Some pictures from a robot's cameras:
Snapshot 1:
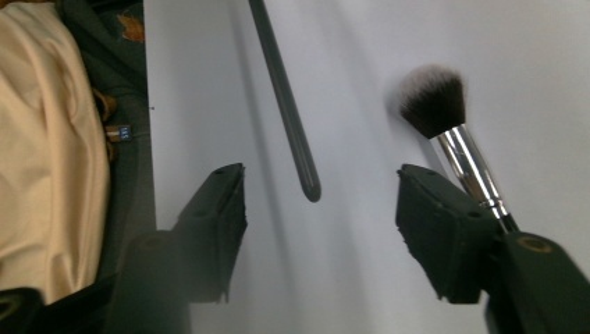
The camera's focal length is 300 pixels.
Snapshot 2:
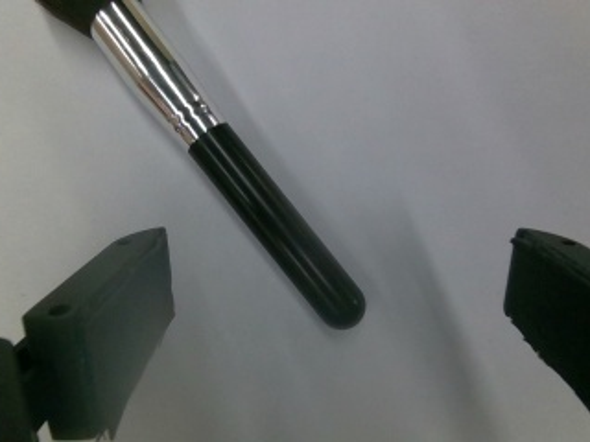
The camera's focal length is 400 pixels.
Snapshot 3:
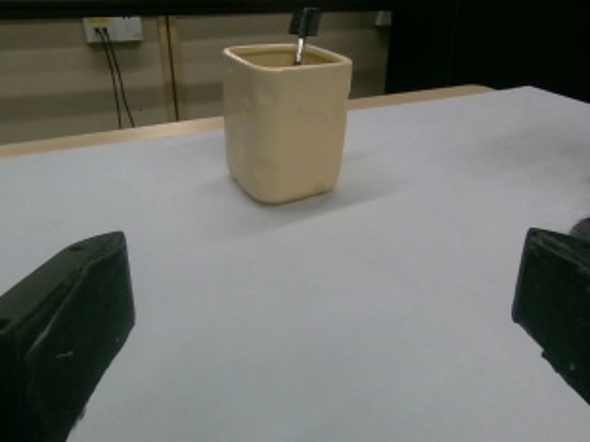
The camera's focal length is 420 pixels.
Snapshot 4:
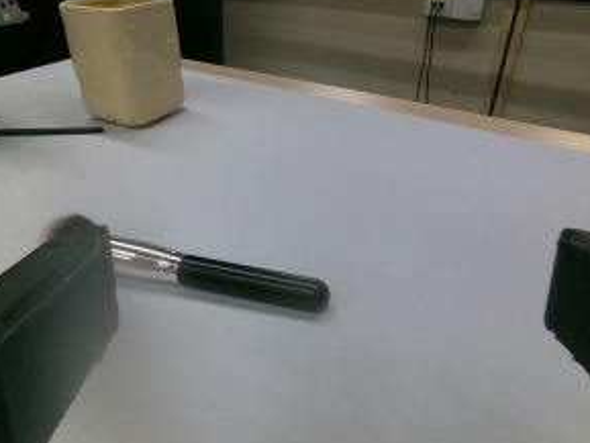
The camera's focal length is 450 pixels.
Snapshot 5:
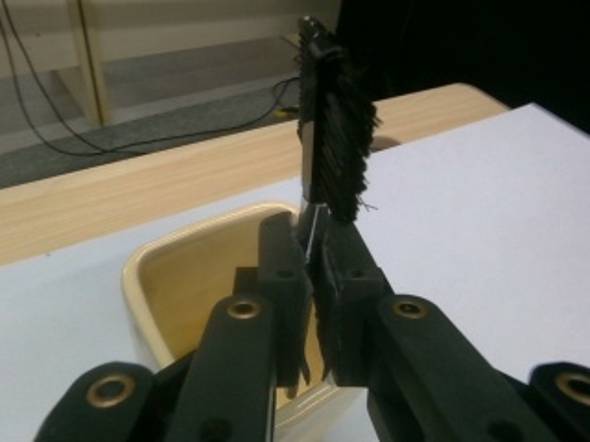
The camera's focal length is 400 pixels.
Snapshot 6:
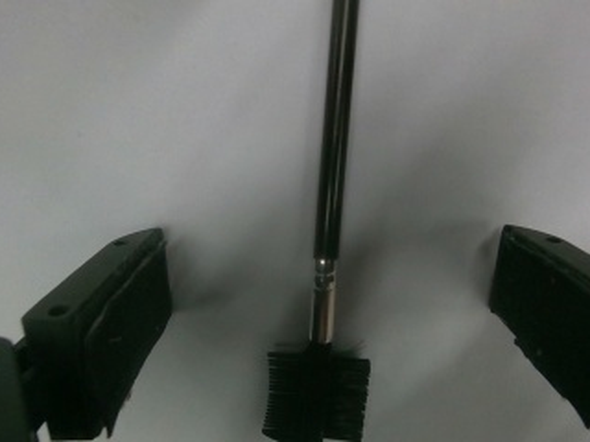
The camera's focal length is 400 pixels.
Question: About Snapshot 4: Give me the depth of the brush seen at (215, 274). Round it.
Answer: approx. 23 centimetres

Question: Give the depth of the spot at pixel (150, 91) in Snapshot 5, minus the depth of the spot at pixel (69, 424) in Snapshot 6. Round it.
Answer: 153 centimetres

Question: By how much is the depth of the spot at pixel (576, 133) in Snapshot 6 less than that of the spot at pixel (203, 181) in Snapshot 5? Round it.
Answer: 27 centimetres

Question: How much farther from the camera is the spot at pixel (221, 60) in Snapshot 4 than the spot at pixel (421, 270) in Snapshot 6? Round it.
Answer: 135 centimetres

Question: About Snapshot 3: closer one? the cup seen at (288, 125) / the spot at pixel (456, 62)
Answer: the cup seen at (288, 125)

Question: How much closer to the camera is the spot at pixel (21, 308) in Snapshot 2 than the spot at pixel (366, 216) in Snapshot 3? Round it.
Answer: 18 centimetres

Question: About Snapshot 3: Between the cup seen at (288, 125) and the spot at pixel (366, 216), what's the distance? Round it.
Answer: approx. 10 centimetres

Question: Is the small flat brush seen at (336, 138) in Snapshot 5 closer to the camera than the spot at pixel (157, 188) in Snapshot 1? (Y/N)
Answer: Y

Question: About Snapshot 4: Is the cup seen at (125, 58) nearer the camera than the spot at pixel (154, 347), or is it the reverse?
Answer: the spot at pixel (154, 347)

